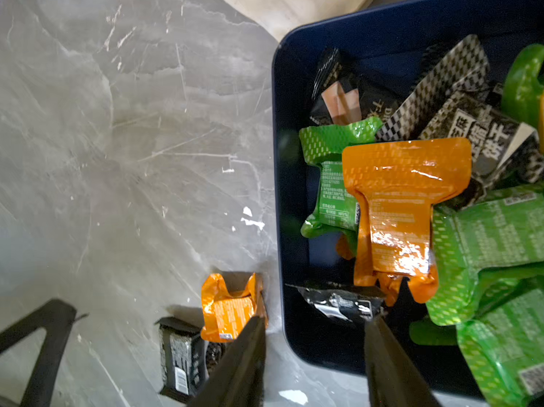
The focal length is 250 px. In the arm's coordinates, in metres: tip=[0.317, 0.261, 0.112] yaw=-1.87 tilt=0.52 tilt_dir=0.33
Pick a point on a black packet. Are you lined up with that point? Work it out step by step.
Black packet: at (350, 304)
Going straight down, the gripper lands at: (349, 258)
Gap right in the picture ≈ 0.008 m
Gap up in the picture ≈ -0.011 m
Picture right, in the arm's axes = (cos(yaw), sin(yaw)) = (cos(-1.87), sin(-1.87)) = (-0.295, -0.956)
Picture up, in the arm's axes = (-sin(yaw), cos(yaw)) = (0.956, -0.295)
Move = gap right · picture right + gap up · picture up = 0.008 · (-0.295, -0.956) + (-0.011) · (0.956, -0.295) = (-0.013, -0.004) m
New position = tip + move = (0.317, 0.261) + (-0.013, -0.004) = (0.304, 0.257) m
Length of the move = √((-0.013)² + (-0.004)²) = 0.014 m
Lined up (within 0.02 m)? 0.014 < 0.02, so yes
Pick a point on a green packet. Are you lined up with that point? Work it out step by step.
Green packet: at (333, 216)
Going straight down, the gripper lands at: (349, 258)
Gap right in the picture ≈ -0.010 m
Gap up in the picture ≈ 0.029 m
Picture right, in the arm's axes = (cos(yaw), sin(yaw)) = (cos(-1.87), sin(-1.87)) = (-0.295, -0.956)
Picture up, in the arm's axes = (-sin(yaw), cos(yaw)) = (0.956, -0.295)
Move = gap right · picture right + gap up · picture up = -0.010 · (-0.295, -0.956) + 0.029 · (0.956, -0.295) = (0.031, 0.001) m
New position = tip + move = (0.317, 0.261) + (0.031, 0.001) = (0.348, 0.262) m
Length of the move = √(0.031² + 0.001²) = 0.031 m
Lined up (within 0.02 m)? 0.031 ≥ 0.02, so no
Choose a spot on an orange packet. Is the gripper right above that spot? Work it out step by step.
Orange packet: at (228, 309)
Going straight down, the gripper lands at: (349, 258)
Gap right in the picture ≈ -0.104 m
Gap up in the picture ≈ -0.053 m
Picture right, in the arm's axes = (cos(yaw), sin(yaw)) = (cos(-1.87), sin(-1.87)) = (-0.295, -0.956)
Picture up, in the arm's axes = (-sin(yaw), cos(yaw)) = (0.956, -0.295)
Move = gap right · picture right + gap up · picture up = -0.104 · (-0.295, -0.956) + (-0.053) · (0.956, -0.295) = (-0.020, 0.115) m
New position = tip + move = (0.317, 0.261) + (-0.020, 0.115) = (0.297, 0.376) m
Length of the move = √((-0.020)² + 0.115²) = 0.117 m
Lined up (within 0.02 m)? 0.117 ≥ 0.02, so no
